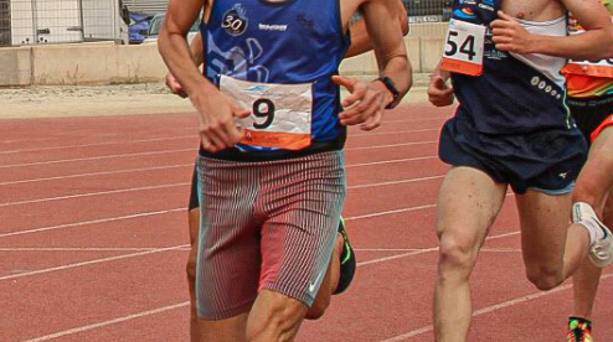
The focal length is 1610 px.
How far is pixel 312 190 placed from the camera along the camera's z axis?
14.8 ft

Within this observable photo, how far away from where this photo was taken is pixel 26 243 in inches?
418

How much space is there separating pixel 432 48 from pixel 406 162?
35.3 ft

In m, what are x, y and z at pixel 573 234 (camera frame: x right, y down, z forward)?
(1.04, 0.25, 6.23)

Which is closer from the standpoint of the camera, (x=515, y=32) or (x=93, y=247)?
(x=515, y=32)

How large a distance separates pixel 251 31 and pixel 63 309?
3989mm

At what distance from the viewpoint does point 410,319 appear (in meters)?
7.66

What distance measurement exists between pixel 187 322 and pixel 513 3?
8.74 feet

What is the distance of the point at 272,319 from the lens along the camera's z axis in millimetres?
4392

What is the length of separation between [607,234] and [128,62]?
20460mm

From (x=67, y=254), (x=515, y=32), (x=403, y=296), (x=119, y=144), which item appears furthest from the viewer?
(x=119, y=144)

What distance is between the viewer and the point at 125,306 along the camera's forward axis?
26.8ft

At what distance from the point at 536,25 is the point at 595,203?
3.79 feet

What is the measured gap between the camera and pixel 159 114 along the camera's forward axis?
21.4 metres

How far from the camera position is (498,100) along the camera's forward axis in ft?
19.0

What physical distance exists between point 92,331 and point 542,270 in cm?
252

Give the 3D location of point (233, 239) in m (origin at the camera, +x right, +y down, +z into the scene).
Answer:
(-0.21, 0.19, 4.59)

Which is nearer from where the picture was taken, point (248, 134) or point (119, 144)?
point (248, 134)

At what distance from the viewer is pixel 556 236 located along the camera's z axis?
5.85 metres

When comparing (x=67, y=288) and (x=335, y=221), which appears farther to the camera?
(x=67, y=288)

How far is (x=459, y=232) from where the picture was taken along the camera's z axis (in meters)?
5.53

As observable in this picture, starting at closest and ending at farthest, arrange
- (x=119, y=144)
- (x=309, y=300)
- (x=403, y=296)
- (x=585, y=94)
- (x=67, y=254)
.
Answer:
(x=309, y=300)
(x=585, y=94)
(x=403, y=296)
(x=67, y=254)
(x=119, y=144)

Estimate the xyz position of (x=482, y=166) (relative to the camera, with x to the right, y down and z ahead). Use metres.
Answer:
(0.62, -0.02, 5.72)
